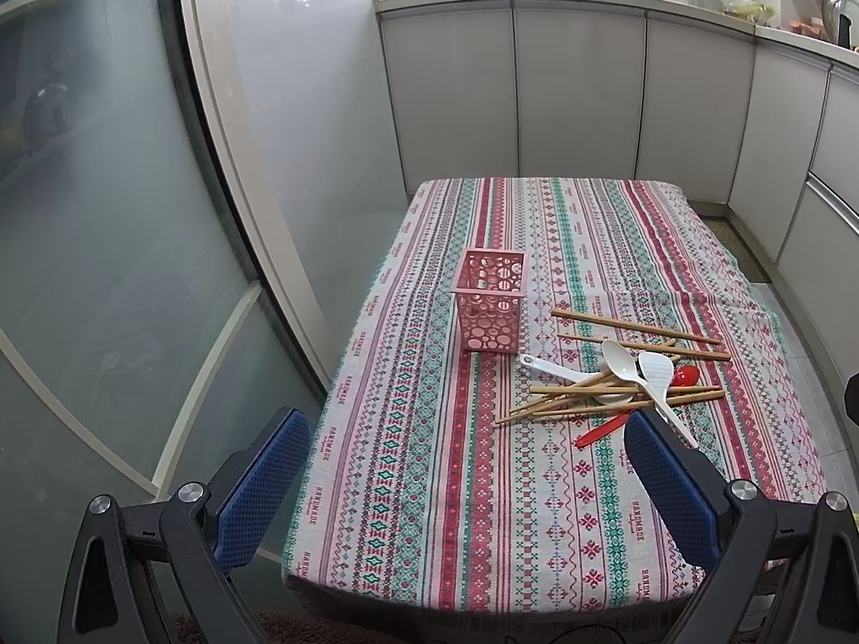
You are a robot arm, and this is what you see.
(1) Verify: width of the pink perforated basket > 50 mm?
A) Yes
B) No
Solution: A
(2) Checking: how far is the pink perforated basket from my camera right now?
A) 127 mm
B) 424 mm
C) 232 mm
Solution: B
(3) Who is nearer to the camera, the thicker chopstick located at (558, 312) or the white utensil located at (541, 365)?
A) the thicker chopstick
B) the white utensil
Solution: B
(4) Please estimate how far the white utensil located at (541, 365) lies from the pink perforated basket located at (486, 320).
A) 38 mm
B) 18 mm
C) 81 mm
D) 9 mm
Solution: C
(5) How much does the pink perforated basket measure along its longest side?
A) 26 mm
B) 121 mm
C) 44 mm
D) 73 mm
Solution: B
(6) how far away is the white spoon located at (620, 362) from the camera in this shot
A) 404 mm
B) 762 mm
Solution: A
